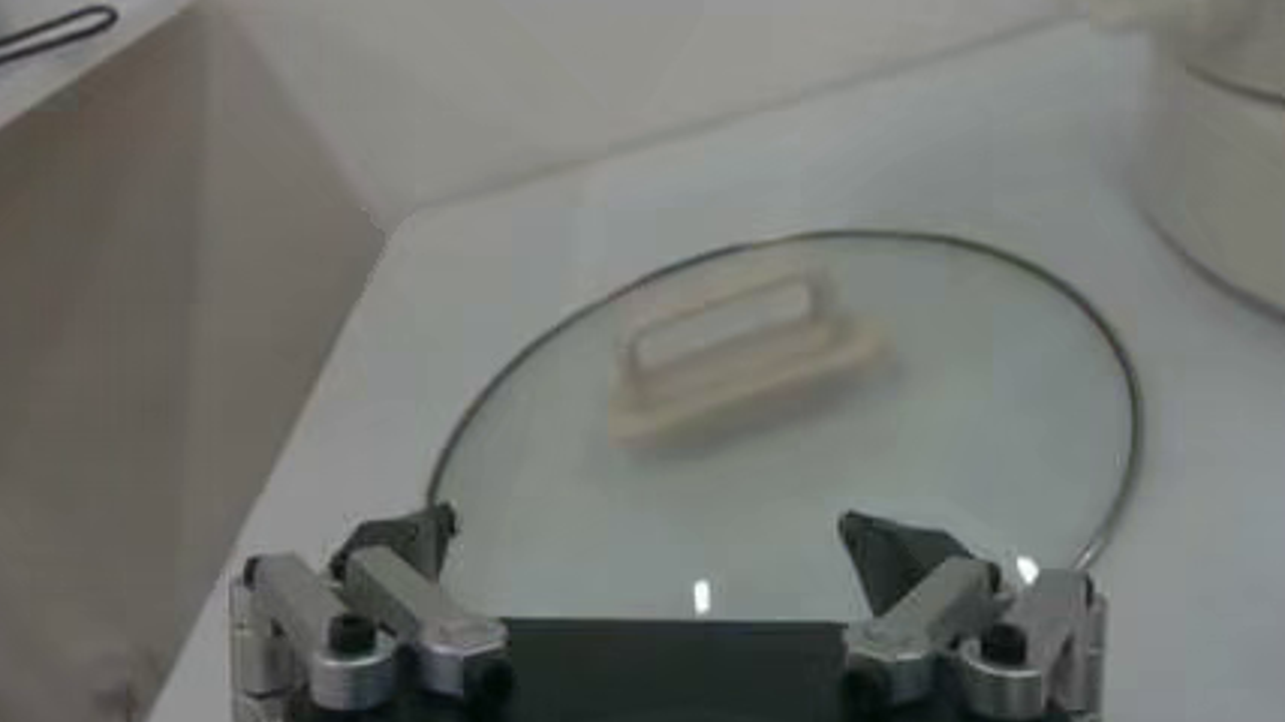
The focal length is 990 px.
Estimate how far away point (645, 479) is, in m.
0.393
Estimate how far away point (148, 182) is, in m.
0.726
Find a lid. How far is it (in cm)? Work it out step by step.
Location: (913, 419)
Edges: (461, 427), (1139, 427)
Size in pixels = 1139 - 461 = 678 px
Physical size ≈ 27.8 cm
Depth = focal length * physical size / size in pixels = 990 * 27.8 / 678 = 40.6 cm
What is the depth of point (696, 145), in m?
0.664
